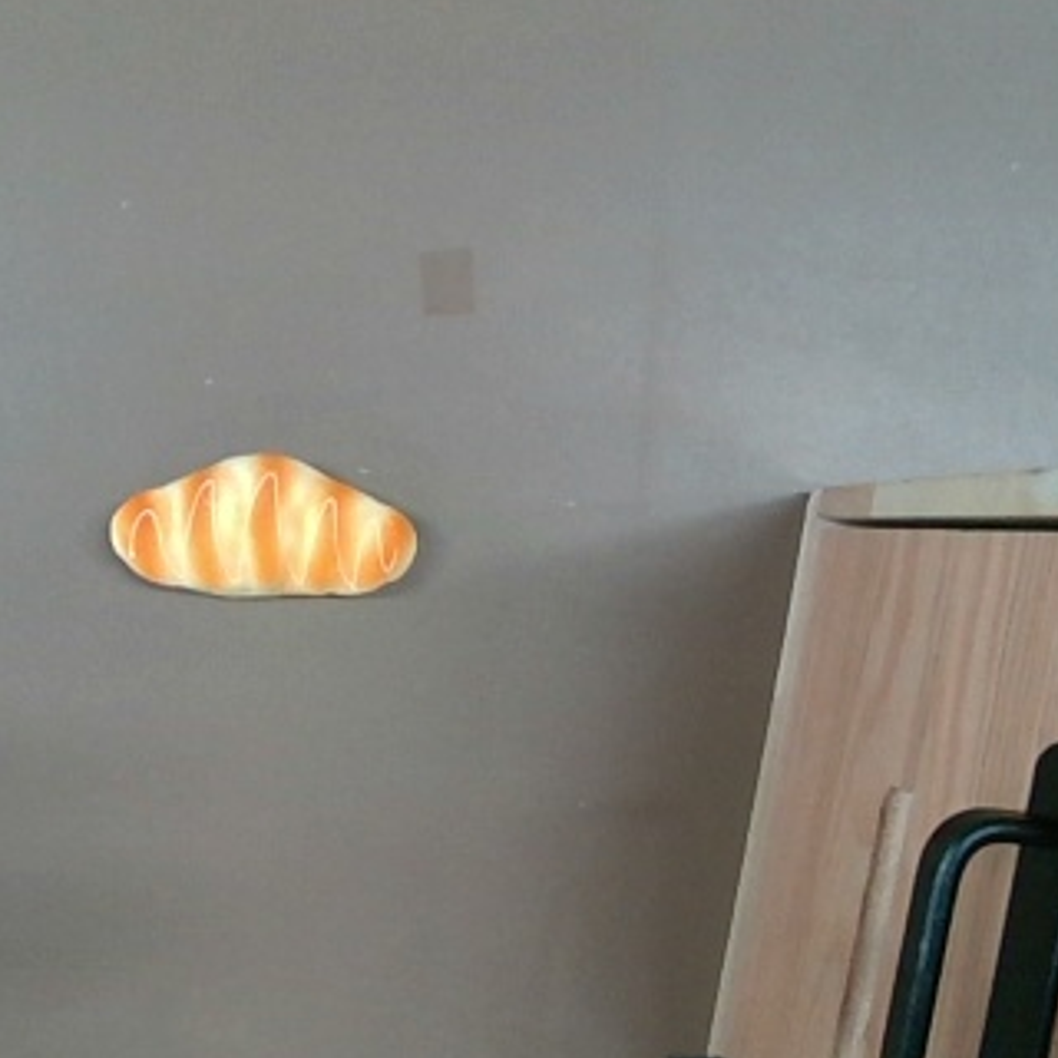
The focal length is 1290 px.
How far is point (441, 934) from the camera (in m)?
0.607
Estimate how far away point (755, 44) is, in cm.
57.7
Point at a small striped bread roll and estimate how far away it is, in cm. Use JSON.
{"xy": [249, 527], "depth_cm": 56.0}
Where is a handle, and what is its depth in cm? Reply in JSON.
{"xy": [1049, 834], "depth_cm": 33.3}
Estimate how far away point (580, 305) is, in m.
0.587
